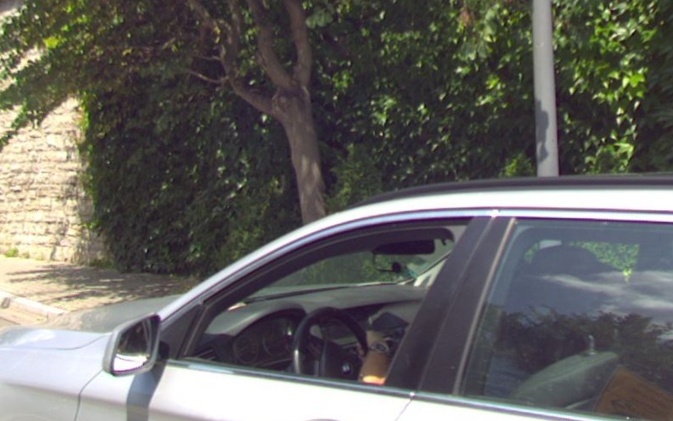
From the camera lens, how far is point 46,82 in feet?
30.9

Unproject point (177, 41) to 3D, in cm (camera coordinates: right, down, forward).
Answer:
(-195, -202, 1040)

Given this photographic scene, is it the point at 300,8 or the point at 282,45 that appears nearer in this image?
the point at 300,8

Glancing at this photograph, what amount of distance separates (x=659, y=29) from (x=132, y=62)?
563 centimetres

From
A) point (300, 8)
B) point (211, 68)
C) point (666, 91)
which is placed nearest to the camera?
point (666, 91)

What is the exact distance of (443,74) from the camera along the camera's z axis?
27.6ft

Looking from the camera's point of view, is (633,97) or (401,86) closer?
(633,97)

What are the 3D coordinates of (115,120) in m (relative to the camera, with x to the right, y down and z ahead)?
(-2.74, -1.10, 10.57)

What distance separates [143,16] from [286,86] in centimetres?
271

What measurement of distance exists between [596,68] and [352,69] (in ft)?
9.27

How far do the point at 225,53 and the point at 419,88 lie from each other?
1993 mm

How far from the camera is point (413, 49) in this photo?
848 centimetres

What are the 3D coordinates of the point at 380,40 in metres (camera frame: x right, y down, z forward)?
(0.47, -1.75, 8.90)

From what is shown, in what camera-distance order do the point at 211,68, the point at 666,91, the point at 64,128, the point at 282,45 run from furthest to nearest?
the point at 64,128 → the point at 211,68 → the point at 282,45 → the point at 666,91

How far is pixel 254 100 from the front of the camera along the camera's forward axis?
822 centimetres

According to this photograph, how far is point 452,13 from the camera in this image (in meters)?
8.28

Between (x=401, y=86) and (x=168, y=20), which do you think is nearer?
(x=401, y=86)

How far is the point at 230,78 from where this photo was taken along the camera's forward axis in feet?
30.1

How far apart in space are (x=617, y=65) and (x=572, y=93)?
0.59 metres

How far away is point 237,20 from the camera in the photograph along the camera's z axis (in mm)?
8568

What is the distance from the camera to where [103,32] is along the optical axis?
33.1ft

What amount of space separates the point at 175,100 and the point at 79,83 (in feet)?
3.70

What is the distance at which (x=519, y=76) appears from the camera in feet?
26.1
